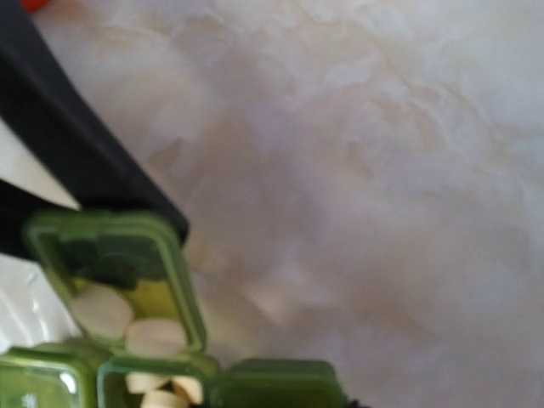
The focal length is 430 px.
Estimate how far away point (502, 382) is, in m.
0.10
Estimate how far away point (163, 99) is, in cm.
13.1
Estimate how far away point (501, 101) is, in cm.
11.8
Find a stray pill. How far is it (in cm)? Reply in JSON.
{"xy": [99, 308], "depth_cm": 8.0}
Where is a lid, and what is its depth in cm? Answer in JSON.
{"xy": [125, 251], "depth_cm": 7.4}
